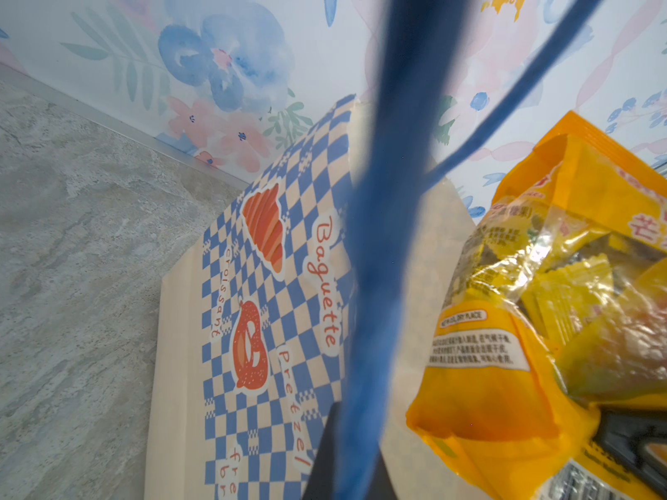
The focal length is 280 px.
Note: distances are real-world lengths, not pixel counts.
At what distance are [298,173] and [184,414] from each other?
187 mm

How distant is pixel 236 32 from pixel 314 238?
0.326 metres

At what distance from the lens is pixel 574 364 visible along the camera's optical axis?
10.1 centimetres

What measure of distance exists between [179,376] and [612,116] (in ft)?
2.479

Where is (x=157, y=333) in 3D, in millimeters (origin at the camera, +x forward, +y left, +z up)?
(299, 179, -80)

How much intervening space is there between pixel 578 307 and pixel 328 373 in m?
0.106

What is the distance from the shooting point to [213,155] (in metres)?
0.462

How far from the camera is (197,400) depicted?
204mm

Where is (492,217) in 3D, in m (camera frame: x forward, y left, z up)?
(0.123, -0.073, 0.014)

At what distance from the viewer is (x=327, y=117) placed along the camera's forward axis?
158 millimetres

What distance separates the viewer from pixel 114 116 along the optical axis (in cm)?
39.9

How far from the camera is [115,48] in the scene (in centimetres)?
34.7

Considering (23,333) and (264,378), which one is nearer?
(264,378)

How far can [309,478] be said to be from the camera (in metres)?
0.063

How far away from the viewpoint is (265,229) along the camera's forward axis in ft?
0.588

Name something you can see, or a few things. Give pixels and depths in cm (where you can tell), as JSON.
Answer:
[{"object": "blue cord handle", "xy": [374, 259]}, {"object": "yellow-orange mango pack", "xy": [565, 324], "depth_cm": 10.2}]

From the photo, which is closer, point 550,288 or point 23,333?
point 550,288

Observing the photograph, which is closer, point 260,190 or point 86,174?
point 260,190
